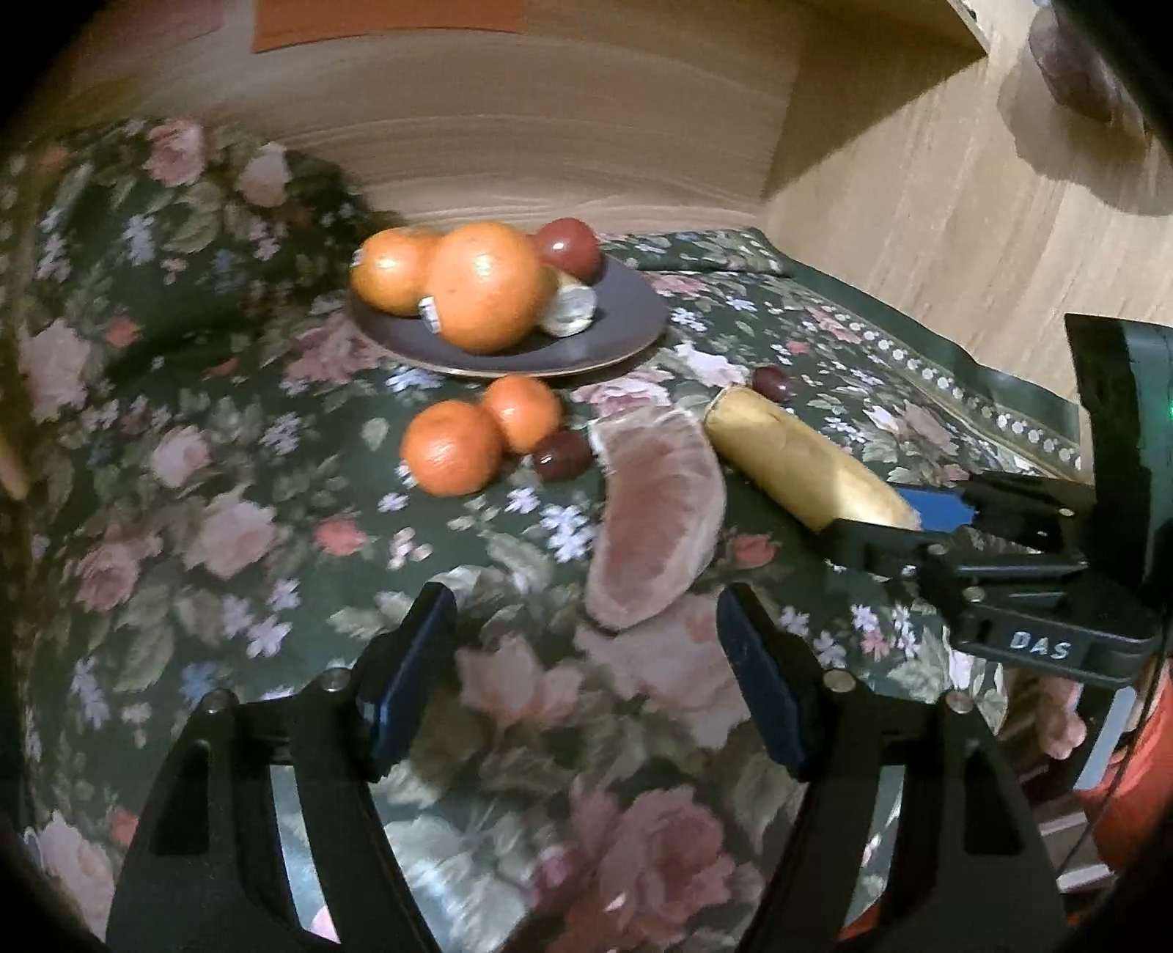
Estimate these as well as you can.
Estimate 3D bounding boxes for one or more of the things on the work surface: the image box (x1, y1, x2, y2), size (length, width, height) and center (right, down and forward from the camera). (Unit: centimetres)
1. pink pomelo segment: [585, 406, 726, 630], [9.4, 4.6, 2.1], [2.4, 0.9, 16.2] cm

